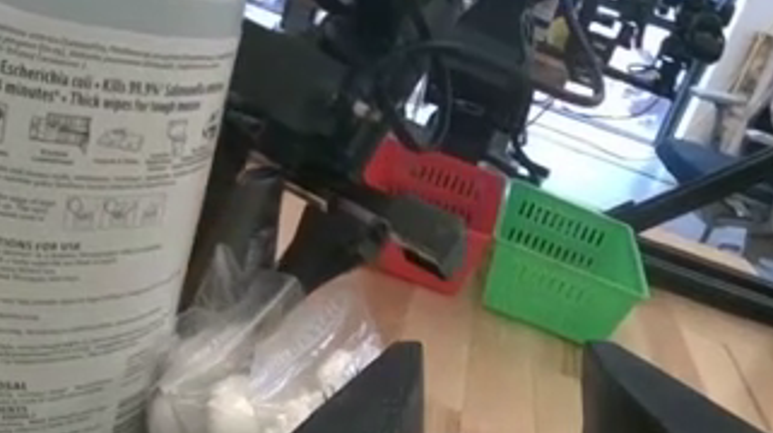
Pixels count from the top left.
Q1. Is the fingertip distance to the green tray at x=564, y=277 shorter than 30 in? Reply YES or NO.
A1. YES.

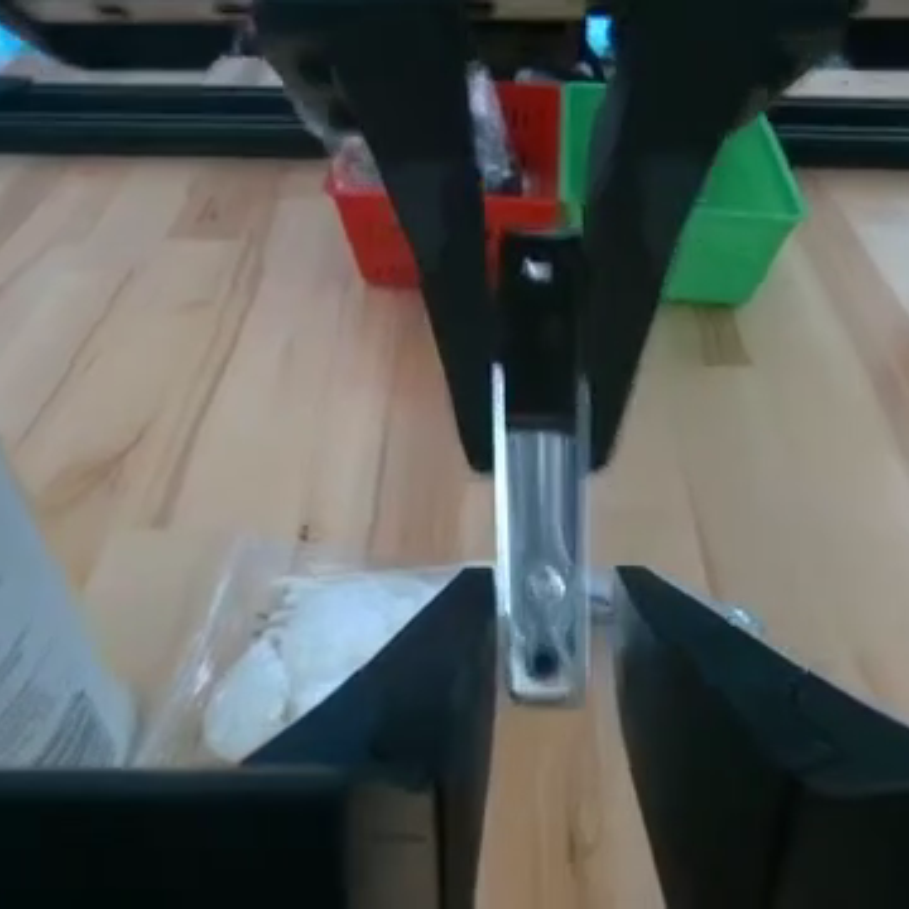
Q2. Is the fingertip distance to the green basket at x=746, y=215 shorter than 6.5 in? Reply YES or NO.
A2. NO.

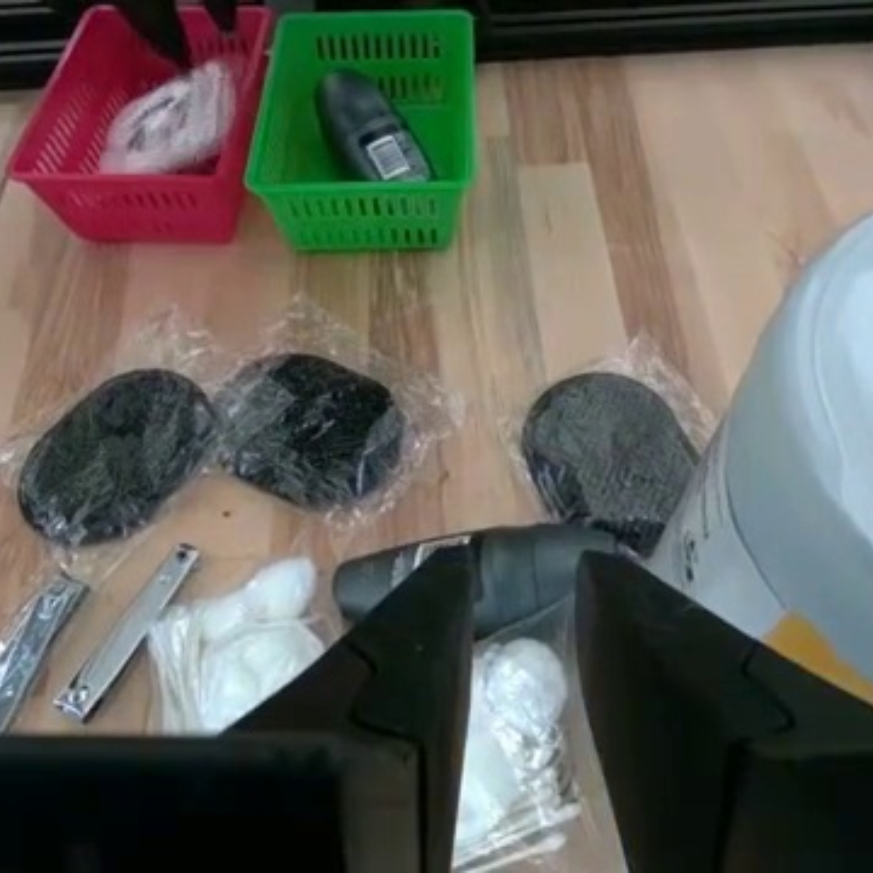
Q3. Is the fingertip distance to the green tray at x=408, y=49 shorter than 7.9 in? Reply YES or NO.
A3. NO.

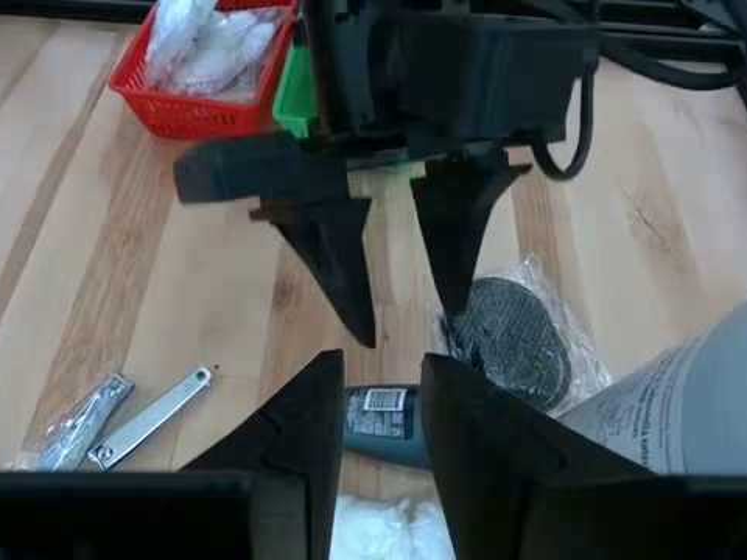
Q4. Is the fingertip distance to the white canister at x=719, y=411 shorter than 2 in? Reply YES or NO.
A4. NO.

